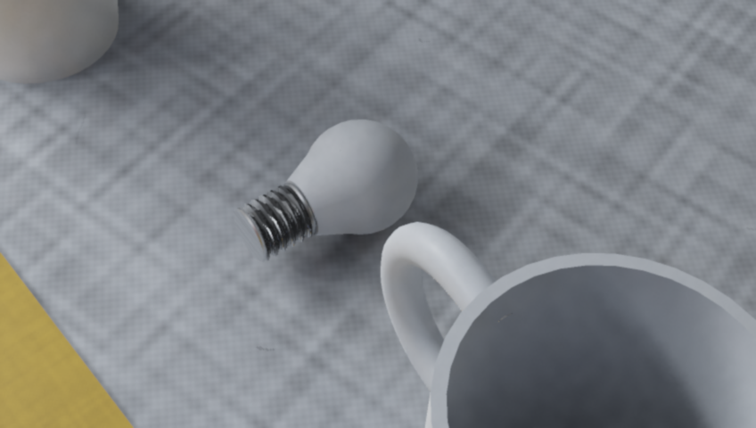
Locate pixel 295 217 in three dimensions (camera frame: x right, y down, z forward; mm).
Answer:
(-22, 1, 308)

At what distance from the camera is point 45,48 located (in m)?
0.35

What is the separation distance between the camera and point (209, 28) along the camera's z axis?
1.245ft

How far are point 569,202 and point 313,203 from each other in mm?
81

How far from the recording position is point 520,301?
0.24 meters

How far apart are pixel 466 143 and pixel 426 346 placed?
9.3 centimetres

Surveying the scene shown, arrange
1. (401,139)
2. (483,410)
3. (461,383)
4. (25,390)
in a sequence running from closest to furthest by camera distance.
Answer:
(461,383) → (483,410) → (25,390) → (401,139)

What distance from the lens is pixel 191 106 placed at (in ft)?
1.18

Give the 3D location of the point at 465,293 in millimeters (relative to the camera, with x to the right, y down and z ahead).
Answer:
(18, 17, 240)

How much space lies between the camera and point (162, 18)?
38.1 centimetres

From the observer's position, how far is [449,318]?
1.036 feet

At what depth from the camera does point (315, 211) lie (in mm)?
309

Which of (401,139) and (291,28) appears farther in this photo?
(291,28)

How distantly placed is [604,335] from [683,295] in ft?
0.09

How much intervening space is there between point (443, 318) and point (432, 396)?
0.10 metres

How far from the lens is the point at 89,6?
348mm

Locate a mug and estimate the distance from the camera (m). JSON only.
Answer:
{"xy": [570, 341], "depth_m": 0.258}

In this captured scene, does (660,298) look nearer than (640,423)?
Yes
